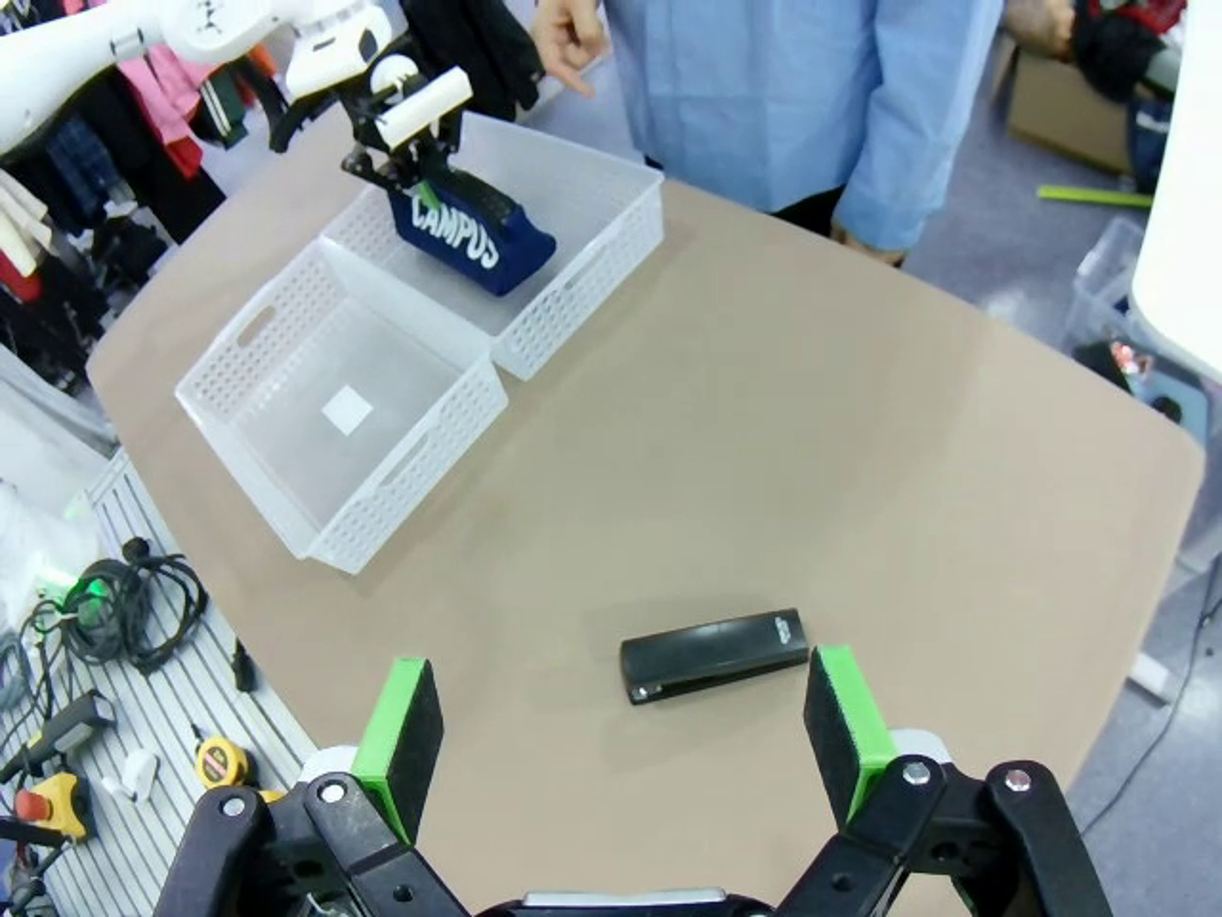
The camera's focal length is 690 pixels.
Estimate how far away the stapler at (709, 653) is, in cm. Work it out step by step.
Actual span: about 11.4 cm
Edges: (621, 675), (802, 630)
Span in the image = sqrt((802 - 621)^2 + (675 - 630)^2) = 187 px
Depth = focal length * actual span / span in the image = 690 * 11.4 / 187 = 42.1 cm
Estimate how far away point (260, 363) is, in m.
0.65
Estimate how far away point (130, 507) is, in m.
0.83
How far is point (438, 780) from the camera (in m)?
0.45
